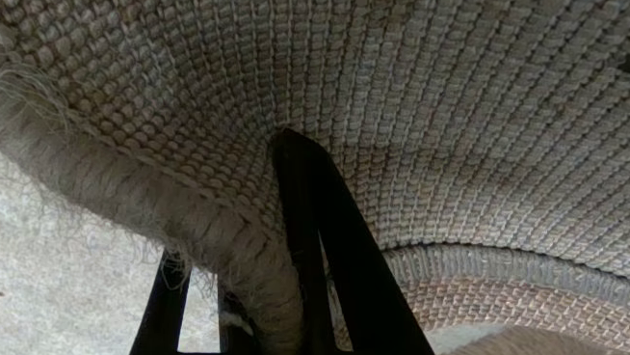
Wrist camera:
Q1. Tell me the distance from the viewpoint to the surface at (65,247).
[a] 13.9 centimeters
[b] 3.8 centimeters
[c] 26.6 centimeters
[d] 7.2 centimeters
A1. [c] 26.6 centimeters

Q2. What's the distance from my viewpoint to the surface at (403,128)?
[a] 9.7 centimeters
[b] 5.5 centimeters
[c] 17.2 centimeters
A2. [c] 17.2 centimeters

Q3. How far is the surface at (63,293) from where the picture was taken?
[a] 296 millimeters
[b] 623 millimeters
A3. [a] 296 millimeters

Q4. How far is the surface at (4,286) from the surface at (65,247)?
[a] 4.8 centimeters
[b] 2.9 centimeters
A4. [a] 4.8 centimeters

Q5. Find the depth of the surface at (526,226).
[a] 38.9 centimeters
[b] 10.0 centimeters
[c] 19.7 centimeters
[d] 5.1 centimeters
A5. [c] 19.7 centimeters

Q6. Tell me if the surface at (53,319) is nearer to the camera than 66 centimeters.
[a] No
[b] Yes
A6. [b] Yes

